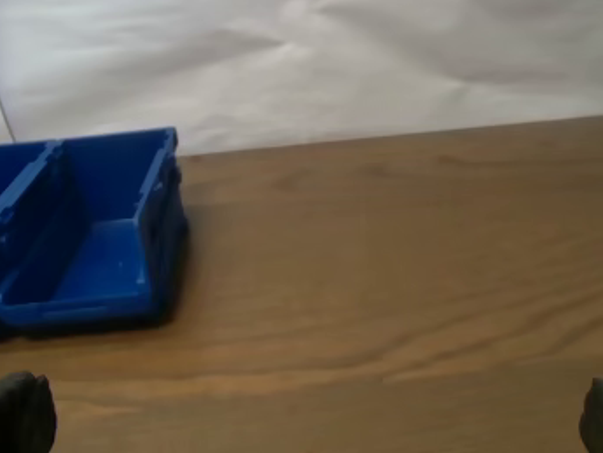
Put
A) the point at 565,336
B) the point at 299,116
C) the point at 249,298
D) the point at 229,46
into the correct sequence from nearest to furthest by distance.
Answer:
the point at 565,336, the point at 249,298, the point at 229,46, the point at 299,116

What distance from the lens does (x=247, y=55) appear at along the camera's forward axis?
1.845 ft

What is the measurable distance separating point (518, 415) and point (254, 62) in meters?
0.408

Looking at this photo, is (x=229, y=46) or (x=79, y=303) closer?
(x=79, y=303)

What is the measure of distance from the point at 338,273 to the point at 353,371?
9.8 centimetres

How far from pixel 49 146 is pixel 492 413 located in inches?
14.83

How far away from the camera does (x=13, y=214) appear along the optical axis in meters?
0.378

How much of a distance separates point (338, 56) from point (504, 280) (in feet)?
0.955

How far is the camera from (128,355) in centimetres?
36.6

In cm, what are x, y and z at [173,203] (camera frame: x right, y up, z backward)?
(-9.5, 1.7, -43.0)

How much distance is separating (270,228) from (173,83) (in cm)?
20.0

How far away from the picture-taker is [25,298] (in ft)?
1.257

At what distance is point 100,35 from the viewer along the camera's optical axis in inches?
21.46

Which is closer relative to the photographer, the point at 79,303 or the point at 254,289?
the point at 79,303

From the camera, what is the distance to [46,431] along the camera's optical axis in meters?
0.099

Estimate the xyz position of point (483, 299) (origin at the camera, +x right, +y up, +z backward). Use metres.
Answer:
(0.122, -0.049, -0.380)

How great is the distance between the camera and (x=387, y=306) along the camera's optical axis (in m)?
0.382

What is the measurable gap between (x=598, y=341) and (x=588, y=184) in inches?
8.26

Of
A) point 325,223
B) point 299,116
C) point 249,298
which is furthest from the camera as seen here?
point 299,116

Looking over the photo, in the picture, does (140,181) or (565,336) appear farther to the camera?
(140,181)

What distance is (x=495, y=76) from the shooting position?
1.944 feet

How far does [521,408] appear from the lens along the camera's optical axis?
302mm

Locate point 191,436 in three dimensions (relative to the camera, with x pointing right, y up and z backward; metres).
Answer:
(-0.058, -0.111, -0.309)
